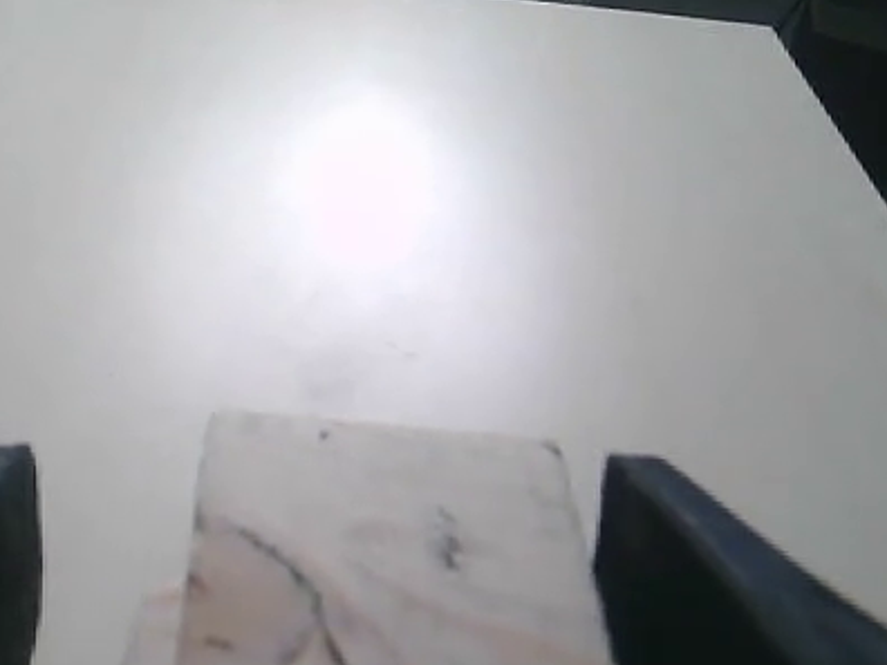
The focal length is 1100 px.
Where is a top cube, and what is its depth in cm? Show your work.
Location: (379, 598)
Edge pixels: (180, 619), (601, 619)
Apparent size = 601 - 180 = 421 px
Physical size ≈ 3.9 cm
Depth = focal length × physical size / apparent size = 1100 × 3.9 / 421 = 10.2 cm
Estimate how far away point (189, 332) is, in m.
0.484
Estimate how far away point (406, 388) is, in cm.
46.7
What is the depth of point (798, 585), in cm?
9.0
